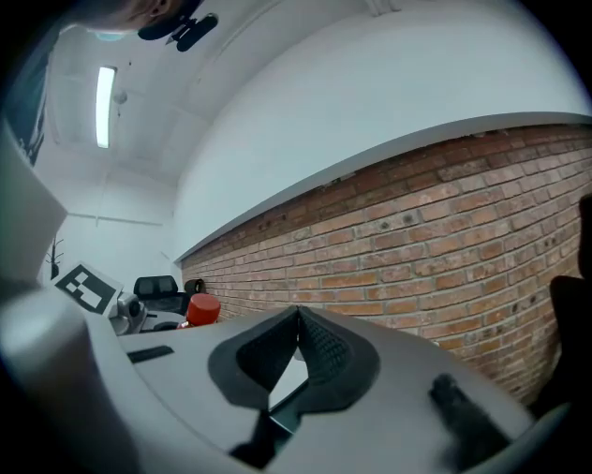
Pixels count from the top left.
how much further is point (168, 215) than point (298, 115) from the cam
Use centimeters. Roughly is fine. Say it as you would aloud. one hundred seventy-four centimetres
What distance is point (172, 222) from the camera at? Use centimeters. Roughly is fine. Say it as you would aloud. two hundred thirty-four centimetres
Point (306, 221) is how far from the camera? Use centimeters. Roughly is fine. Say it as you would aloud. sixty-six centimetres
Depth of point (401, 230) from the viewer? Use centimeters. Roughly is fine. Say it as you would aloud. forty-three centimetres
Point (303, 235) closer than 40 centimetres to the lens? Write 1 for yes and 0 for no. 0
